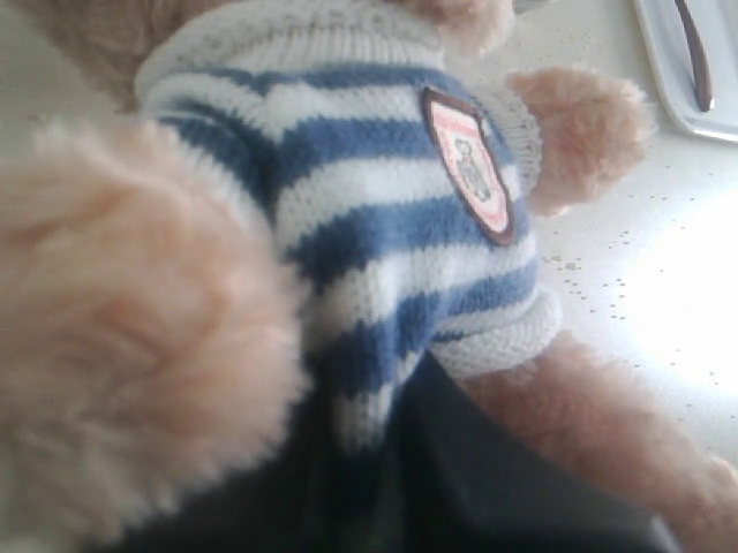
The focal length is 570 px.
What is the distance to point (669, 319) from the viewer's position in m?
0.35

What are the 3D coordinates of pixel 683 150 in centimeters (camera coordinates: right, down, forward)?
(22.6, -7.2, 41.0)

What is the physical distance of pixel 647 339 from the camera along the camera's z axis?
13.19 inches

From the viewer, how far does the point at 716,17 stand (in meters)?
0.50

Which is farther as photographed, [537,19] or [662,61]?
[662,61]

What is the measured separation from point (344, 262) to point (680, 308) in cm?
34.5

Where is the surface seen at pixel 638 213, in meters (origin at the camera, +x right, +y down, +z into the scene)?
(0.171, -0.023, 0.360)

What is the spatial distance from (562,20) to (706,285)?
19.9cm

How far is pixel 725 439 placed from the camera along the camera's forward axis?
35.1 centimetres

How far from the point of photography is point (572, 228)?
0.32m

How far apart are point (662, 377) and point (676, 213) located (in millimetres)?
116

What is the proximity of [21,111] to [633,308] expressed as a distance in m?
0.32

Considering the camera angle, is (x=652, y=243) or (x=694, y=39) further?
(x=694, y=39)

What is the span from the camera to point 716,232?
0.41 m

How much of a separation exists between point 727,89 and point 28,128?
509 mm

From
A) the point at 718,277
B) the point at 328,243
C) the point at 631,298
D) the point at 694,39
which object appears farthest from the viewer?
the point at 694,39

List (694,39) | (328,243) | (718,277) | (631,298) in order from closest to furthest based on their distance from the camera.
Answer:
(328,243)
(631,298)
(718,277)
(694,39)

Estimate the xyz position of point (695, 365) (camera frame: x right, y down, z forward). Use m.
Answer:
(0.203, 0.071, 0.354)

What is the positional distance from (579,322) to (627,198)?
0.10 meters

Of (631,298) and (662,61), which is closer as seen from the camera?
(631,298)

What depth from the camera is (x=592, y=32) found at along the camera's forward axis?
384mm

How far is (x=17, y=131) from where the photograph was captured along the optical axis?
0.607 ft

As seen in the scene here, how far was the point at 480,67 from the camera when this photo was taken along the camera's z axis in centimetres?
31.4
